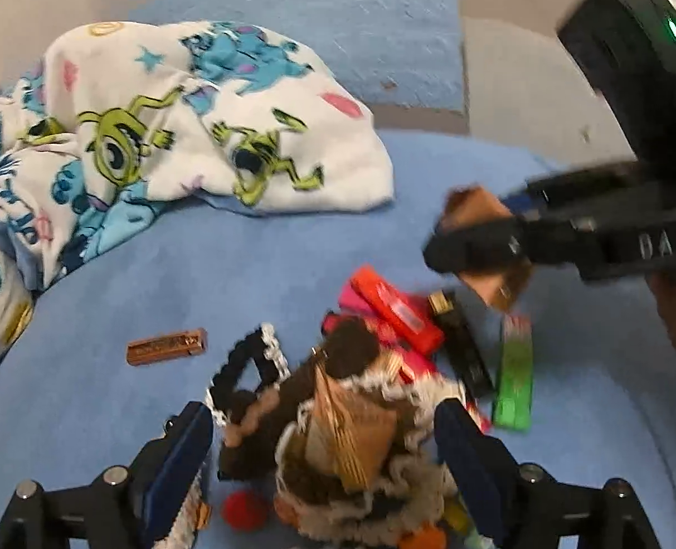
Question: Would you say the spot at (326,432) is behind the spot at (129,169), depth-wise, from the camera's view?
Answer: no

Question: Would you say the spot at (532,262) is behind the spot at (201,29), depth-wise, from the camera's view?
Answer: no

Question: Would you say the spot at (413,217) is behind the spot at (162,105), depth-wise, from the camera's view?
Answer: no

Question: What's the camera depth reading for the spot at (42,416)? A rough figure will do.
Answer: Depth: 223 mm.

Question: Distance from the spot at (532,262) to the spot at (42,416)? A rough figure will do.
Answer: It comes to 407 mm.

